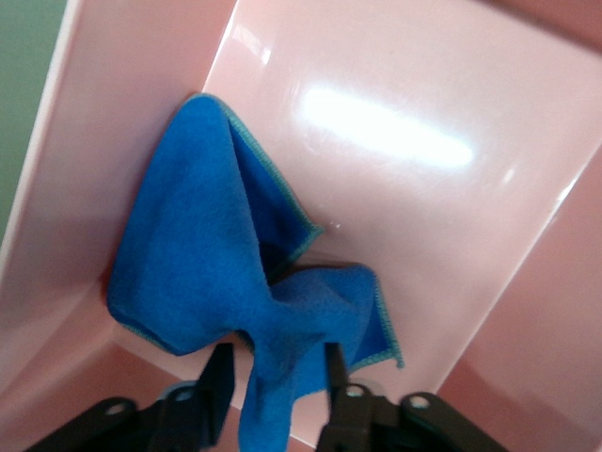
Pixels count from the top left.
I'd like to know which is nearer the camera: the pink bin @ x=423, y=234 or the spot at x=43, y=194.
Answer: The spot at x=43, y=194.
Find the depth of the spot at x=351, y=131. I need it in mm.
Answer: 217 mm.
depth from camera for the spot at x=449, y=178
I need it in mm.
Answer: 215 mm.
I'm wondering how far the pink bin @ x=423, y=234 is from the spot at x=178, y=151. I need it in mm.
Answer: 151 mm.
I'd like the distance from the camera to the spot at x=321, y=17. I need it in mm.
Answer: 206 mm.
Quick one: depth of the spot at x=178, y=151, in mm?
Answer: 195 mm.
